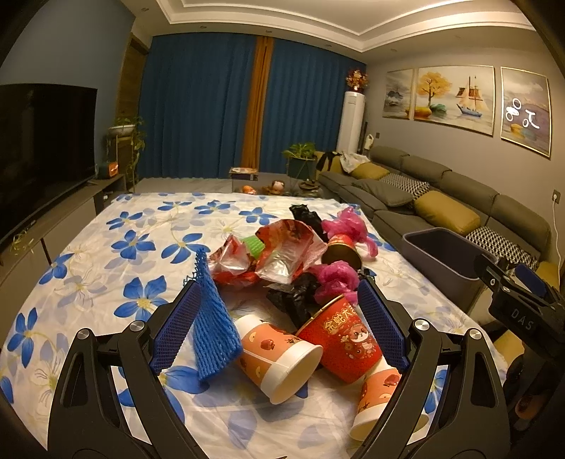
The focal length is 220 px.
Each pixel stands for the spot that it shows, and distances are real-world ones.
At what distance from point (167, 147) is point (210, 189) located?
1076mm

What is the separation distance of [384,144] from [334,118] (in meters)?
0.970

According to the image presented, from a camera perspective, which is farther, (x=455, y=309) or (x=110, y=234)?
(x=110, y=234)

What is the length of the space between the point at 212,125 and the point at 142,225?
2961 millimetres

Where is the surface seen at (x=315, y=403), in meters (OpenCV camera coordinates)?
(0.037, 0.183, 0.162)

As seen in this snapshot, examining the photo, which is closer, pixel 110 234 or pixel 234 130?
pixel 110 234

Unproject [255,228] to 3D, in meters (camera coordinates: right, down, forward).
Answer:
(-0.056, 0.009, 0.499)

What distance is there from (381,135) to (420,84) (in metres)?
1.089

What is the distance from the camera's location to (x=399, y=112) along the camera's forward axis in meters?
2.381

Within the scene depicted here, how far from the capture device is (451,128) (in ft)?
5.294

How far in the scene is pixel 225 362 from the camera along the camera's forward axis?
0.162m

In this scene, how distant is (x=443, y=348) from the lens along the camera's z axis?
0.173ft

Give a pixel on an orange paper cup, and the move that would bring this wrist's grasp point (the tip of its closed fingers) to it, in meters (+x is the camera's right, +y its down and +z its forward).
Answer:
(279, 357), offset (0.000, 0.074, 0.023)

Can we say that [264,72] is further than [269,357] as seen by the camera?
Yes

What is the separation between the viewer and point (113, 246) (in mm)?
341

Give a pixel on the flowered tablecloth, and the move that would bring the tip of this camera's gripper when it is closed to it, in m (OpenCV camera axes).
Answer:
(106, 254), offset (-0.336, 0.023, 0.184)

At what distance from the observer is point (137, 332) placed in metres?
0.061

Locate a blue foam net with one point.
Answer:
[212,318]

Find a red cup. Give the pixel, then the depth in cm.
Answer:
(343,339), 18.3 cm

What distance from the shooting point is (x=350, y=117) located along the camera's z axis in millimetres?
3001

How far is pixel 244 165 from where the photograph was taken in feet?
10.732
